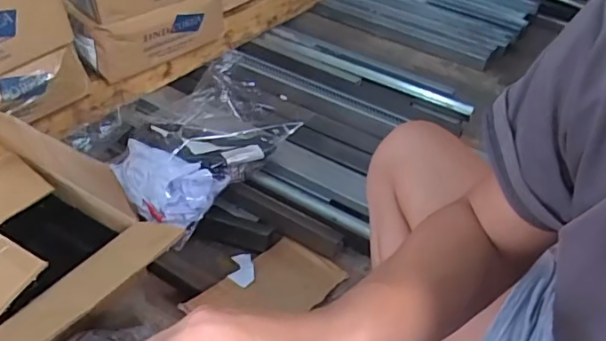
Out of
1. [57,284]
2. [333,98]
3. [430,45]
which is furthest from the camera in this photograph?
[430,45]

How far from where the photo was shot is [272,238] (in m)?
0.99

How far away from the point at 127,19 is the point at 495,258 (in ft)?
2.68

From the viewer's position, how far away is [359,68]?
1.35 m

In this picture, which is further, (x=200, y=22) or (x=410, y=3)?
(x=410, y=3)

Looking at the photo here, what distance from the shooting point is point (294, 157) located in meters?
1.06

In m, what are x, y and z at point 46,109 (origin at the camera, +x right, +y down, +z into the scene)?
(-0.466, -0.111, 0.955)

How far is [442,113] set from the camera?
1.27m

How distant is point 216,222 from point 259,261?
11.2cm

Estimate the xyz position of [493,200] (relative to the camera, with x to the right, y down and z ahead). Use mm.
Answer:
(164, 26, 453)

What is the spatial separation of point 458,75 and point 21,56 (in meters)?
1.13

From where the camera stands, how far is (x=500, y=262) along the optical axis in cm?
45.2

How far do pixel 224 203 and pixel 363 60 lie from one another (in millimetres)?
621

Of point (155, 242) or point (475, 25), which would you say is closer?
point (155, 242)

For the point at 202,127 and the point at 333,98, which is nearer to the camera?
the point at 202,127

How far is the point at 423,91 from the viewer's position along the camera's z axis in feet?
4.22

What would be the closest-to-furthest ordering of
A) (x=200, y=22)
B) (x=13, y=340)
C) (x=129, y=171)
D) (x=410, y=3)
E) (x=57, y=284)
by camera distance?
1. (x=13, y=340)
2. (x=57, y=284)
3. (x=129, y=171)
4. (x=200, y=22)
5. (x=410, y=3)

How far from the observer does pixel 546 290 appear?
577 millimetres

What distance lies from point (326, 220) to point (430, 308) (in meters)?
0.60

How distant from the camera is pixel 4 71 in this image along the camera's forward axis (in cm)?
84.6

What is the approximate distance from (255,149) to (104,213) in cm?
30.0

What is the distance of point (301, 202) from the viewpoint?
1019 mm

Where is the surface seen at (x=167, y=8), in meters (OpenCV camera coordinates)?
(-0.268, -0.321, 1.039)
